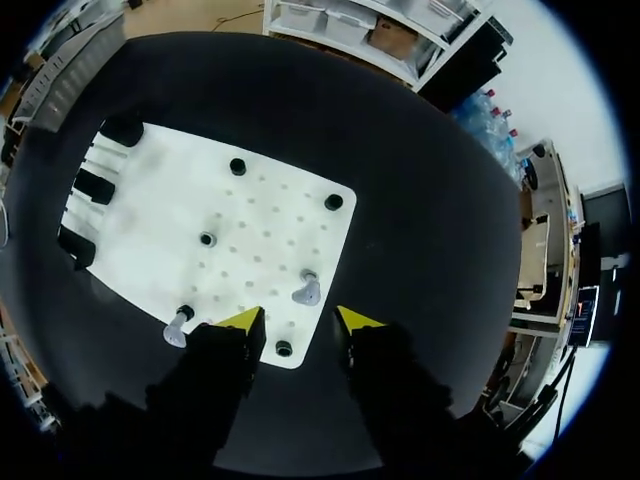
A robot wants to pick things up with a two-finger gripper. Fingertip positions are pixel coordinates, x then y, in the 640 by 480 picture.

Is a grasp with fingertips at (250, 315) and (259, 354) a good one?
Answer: No

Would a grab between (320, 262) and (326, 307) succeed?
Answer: No

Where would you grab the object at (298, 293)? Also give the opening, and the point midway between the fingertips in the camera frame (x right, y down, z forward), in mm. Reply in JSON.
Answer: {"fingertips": [[299, 266], [307, 311]], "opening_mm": 35, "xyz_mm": [-3, 40, 150]}

